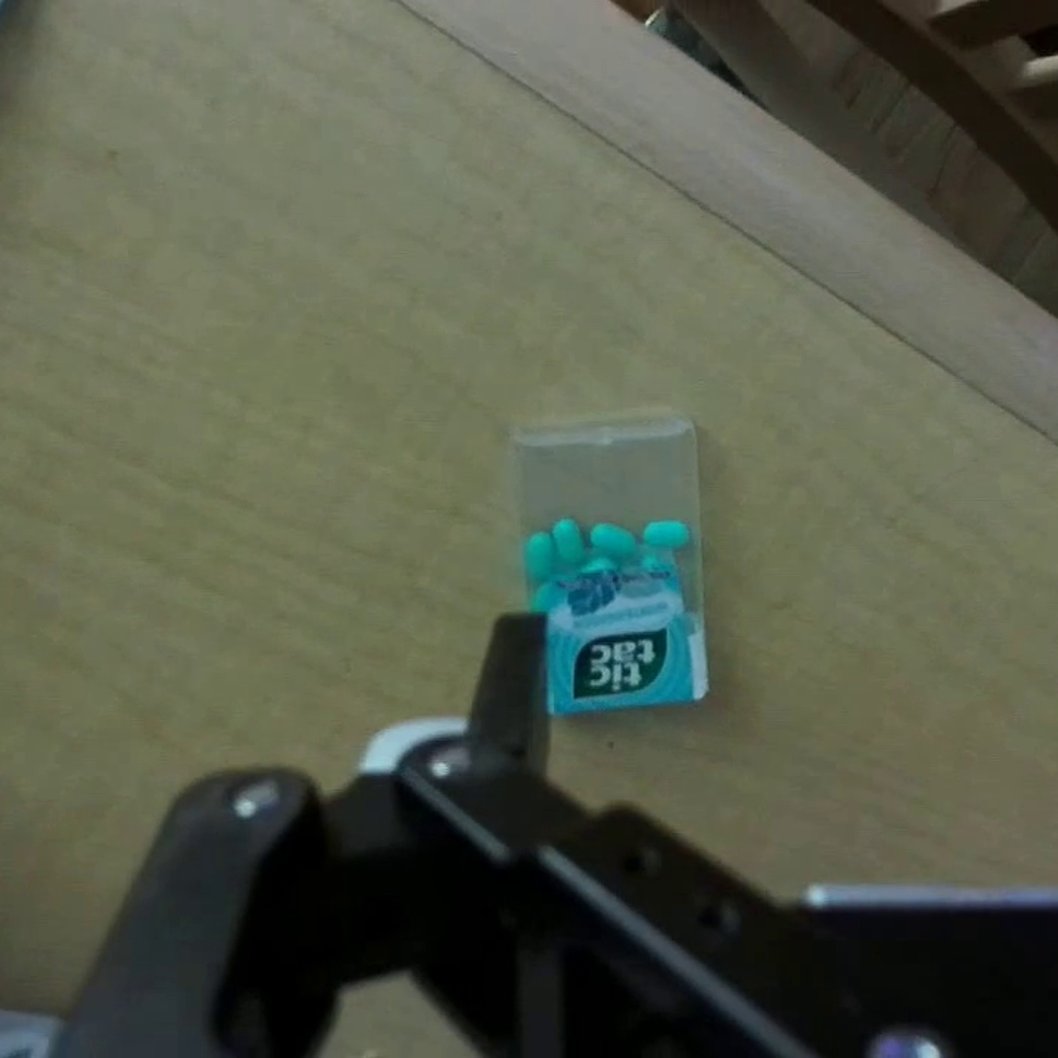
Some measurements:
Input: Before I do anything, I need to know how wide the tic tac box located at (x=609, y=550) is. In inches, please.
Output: The tic tac box located at (x=609, y=550): about 1.8 inches.
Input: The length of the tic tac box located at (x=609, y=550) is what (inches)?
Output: It's about 2.8 inches long.
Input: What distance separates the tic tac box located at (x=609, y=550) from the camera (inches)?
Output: It's about 10.6 inches away.
